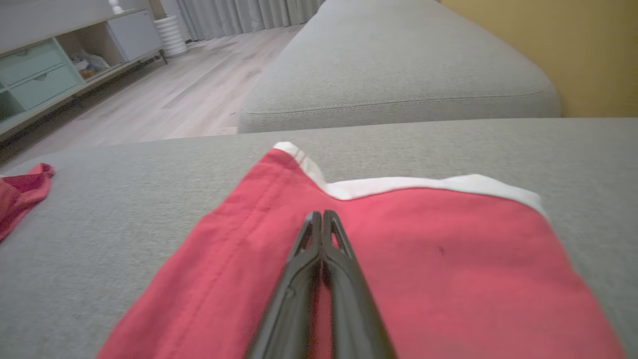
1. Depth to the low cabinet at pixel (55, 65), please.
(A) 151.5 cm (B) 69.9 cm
A
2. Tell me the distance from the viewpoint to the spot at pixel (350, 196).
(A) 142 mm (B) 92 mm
A
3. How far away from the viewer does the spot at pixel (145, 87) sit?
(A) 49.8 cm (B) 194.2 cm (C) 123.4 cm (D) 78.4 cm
B
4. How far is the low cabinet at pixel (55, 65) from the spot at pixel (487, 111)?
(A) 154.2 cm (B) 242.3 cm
B
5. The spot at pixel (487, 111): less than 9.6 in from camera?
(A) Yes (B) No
B
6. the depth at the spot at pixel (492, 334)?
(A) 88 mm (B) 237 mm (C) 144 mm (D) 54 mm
A
